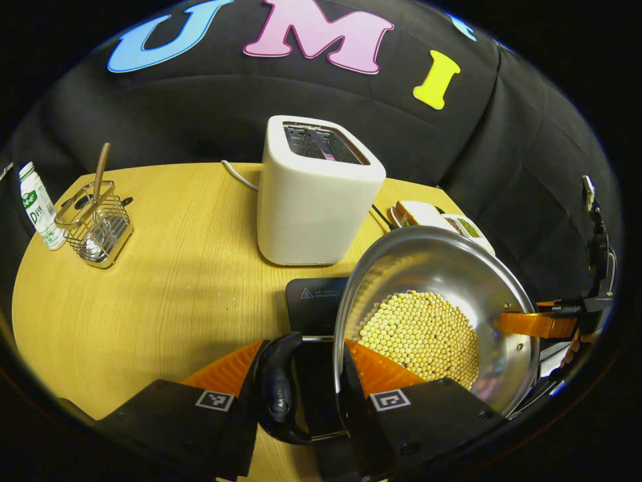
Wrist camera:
The depth of the round light wooden table at (176, 288) is twenty-two centimetres.
Of the flat black induction cooktop at (316, 301) and the black handle at (279, 391), the camera is closer to the black handle.
The distance separating the round light wooden table at (176, 288) and the round stainless-steel pot at (443, 281) is roughly thirty-three centimetres.
The estimated depth of the round stainless-steel pot at (443, 281) from the camera is twenty-three centimetres.
The distance separating the point at (351, 372) and the white boxy toaster at (316, 201) is roughly seventeen centimetres.
The estimated depth of the point at (211, 357) from the camera is eighteen centimetres.
From the lens, the white boxy toaster at (316, 201) is about twenty-one centimetres away.
Measured point to point, the point at (211, 357) and the flat black induction cooktop at (316, 301) are fourteen centimetres apart.
